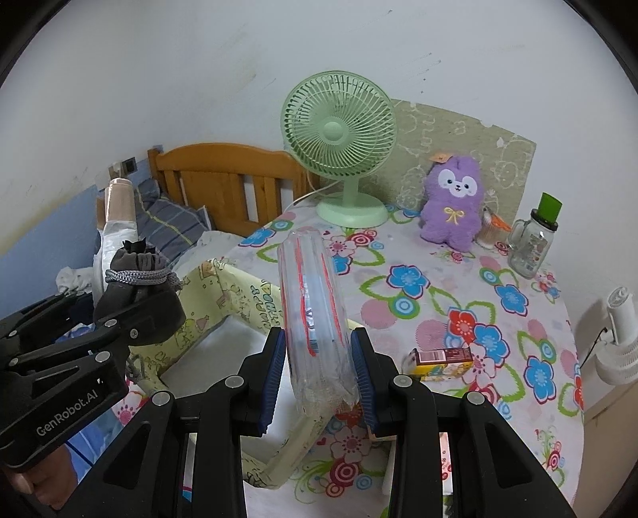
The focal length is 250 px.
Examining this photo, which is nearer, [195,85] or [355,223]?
[355,223]

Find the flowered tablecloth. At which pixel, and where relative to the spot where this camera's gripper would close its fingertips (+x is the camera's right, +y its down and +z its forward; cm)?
(440,333), offset (17.2, 4.9, 17.8)

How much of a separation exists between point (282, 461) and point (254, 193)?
85.0cm

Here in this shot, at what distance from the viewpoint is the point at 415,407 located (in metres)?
0.06

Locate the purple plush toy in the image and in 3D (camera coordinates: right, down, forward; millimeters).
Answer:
(455, 200), at (286, -151, 436)

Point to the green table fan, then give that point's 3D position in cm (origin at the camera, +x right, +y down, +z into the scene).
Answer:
(338, 136), at (3.6, -23.2, 37.1)

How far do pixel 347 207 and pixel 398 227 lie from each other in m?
0.13

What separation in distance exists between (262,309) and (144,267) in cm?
15.5

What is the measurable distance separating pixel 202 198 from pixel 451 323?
3.334 ft

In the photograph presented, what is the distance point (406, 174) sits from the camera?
56.8cm

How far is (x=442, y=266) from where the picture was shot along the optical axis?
42.6 centimetres

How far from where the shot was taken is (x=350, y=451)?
0.643 feet

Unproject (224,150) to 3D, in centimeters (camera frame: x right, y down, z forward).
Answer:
(-32.5, -43.0, 74.1)

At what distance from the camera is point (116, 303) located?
9.8 centimetres

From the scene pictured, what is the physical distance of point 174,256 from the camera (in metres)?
0.77

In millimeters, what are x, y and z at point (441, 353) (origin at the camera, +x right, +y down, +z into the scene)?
(132, 85, 227)

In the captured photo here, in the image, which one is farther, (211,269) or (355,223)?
(355,223)

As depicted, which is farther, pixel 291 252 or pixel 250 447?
pixel 250 447

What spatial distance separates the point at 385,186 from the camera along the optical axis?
0.61m

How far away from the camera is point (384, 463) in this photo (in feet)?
0.60
